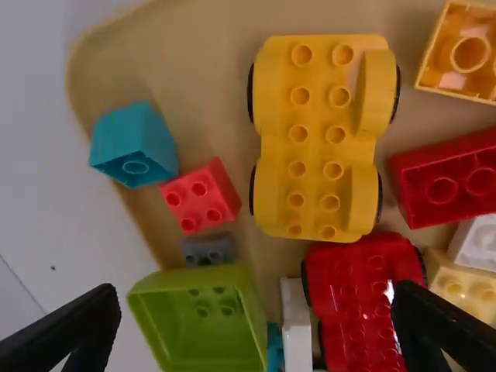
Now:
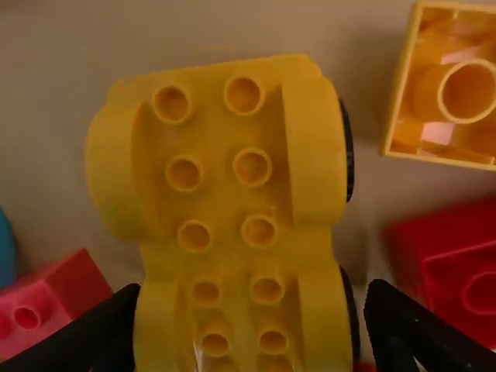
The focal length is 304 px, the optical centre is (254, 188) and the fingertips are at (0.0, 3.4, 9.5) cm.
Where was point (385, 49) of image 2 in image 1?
[423, 25]
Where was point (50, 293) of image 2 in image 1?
[210, 176]
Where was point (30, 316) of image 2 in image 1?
[200, 188]
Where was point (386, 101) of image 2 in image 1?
[421, 56]
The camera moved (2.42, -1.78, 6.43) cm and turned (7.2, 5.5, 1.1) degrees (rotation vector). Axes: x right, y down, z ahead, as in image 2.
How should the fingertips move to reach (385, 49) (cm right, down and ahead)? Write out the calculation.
In image 1: (423, 25)
Lens distortion: small, but there's too little parallax to triangulate reliably
Depth by eye ≈ 8.3 cm
Right of the camera = (x − centre x) × depth ÷ focal length = (385 − 254) × 8.3 ÷ 304 = 3.6 cm
Down from the camera = (y − centre y) × depth ÷ focal length = (49 − 188) × 8.3 ÷ 304 = -3.8 cm
Offset = (right, down, depth) − fingertips = (3.6, -3.8, 8.3) − (0.0, 3.4, 9.5) = (3.6, -7.2, -1.2) cm
Between the fingers? no
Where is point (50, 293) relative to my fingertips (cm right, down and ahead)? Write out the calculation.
In image 1: (210, 176)
Lens distortion: small
Without the rotation = (210, 176) rotated by (-7.2, -5.5, -1.1) degrees = (180, 216)
Parallax in x = 180 − 50 = 130 px
Pixels from centre = 180 − 254 = -74 px
Depth = (focal length × move right − pixels from centre × move ahead) ÷ parallax = (304 × 2.42 − (-74) × 6.43) ÷ 130 = (735.68 − (-475.82)) ÷ 130 = 1211.5 ÷ 130 = 9.3 cm
Right of the camera = (x − centre x) × depth ÷ focal length = (50 − 254) × 9.3 ÷ 304 = -6.2 cm
Down from the camera = (y − centre y) × depth ÷ focal length = (293 − 188) × 9.3 ÷ 304 = 3.2 cm
Offset = (right, down, depth) − fingertips = (-6.2, 3.2, 9.3) − (0.0, 3.4, 9.5) = (-6.2, -0.2, -0.2) cm
Between the fingers? no
